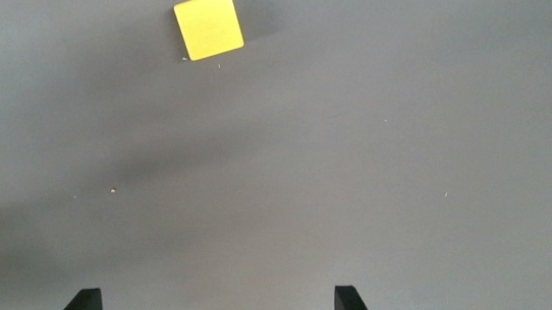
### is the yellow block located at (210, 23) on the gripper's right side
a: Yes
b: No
b: No

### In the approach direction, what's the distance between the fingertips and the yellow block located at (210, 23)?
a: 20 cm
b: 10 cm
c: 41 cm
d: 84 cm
a: 20 cm

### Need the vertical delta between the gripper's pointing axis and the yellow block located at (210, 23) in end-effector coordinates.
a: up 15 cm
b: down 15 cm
a: up 15 cm

